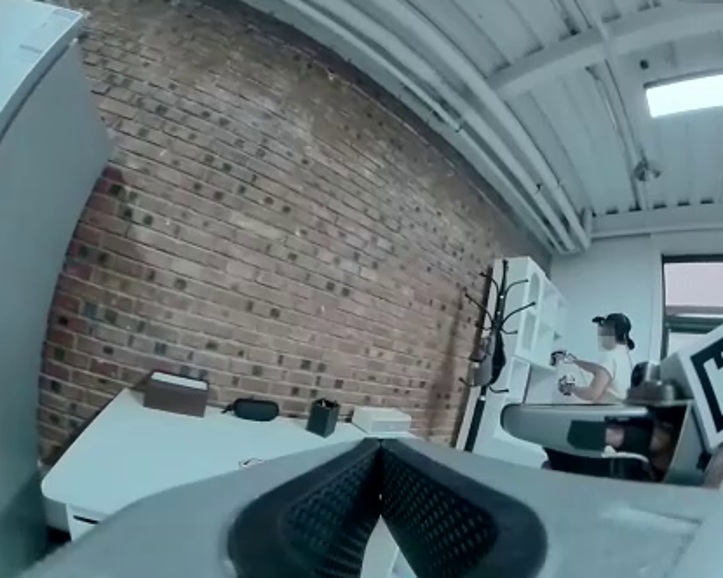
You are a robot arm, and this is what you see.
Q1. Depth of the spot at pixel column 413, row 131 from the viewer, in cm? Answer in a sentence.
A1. The estimated depth of the spot at pixel column 413, row 131 from the camera is 148.4 cm.

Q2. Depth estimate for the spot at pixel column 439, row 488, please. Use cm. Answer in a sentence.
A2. Along the camera's viewing axis, the spot at pixel column 439, row 488 is 6.4 cm out.

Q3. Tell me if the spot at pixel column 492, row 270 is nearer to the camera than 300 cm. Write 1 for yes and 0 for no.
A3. 1

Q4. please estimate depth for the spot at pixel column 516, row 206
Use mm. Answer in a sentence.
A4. The distance from the camera to the spot at pixel column 516, row 206 is 2104 mm.

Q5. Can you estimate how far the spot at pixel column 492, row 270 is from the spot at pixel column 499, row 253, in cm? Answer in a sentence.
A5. Going straight from the spot at pixel column 499, row 253 to the spot at pixel column 492, row 270 covers 19.3 cm.

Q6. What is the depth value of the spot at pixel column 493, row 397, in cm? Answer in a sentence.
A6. The camera sees the spot at pixel column 493, row 397 at a depth of 139.5 cm.

